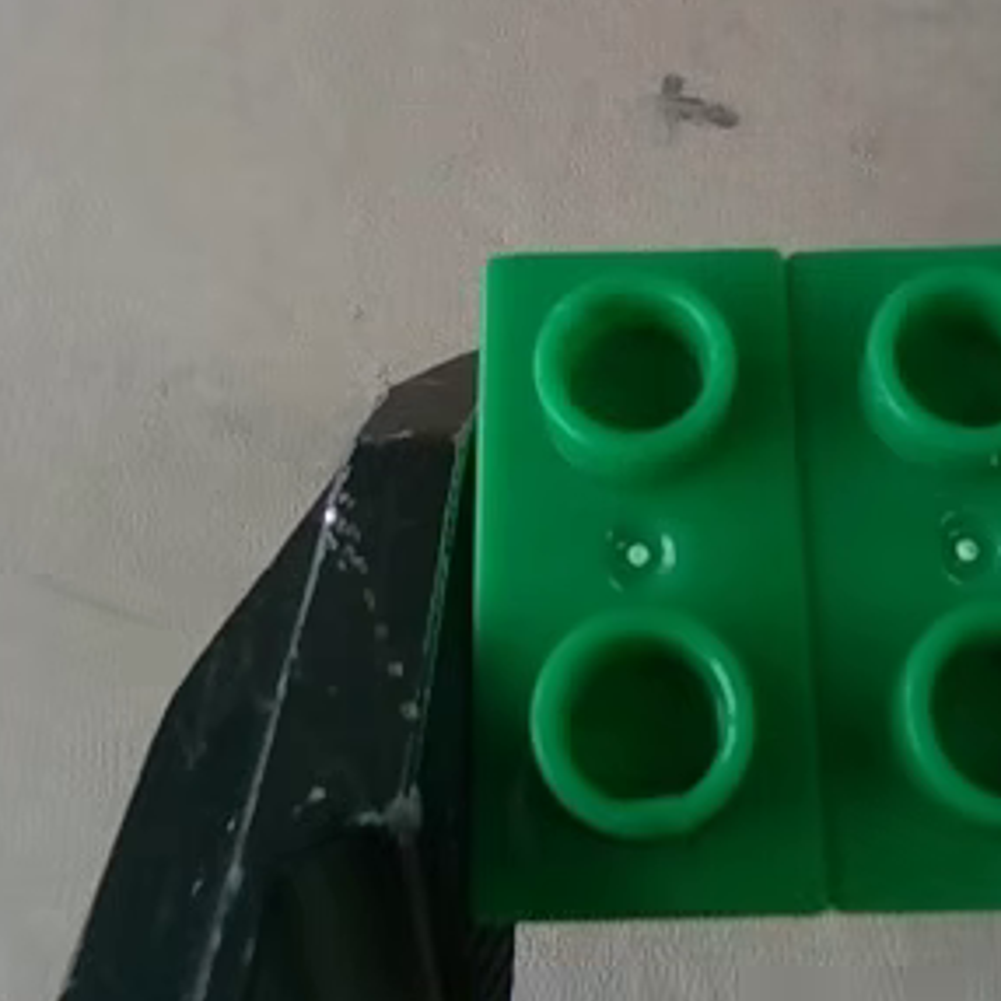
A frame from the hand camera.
Quick check: the green cube @ [645, 775] wider than 40 millimeters? Return a boolean.
False
Give me the longest visible dimension of the green cube @ [645, 775]. Answer in millimetres.
I'd put the green cube @ [645, 775] at 32 millimeters.
depth of the green cube @ [645, 775]
Answer in millimetres.
66 millimeters or so.
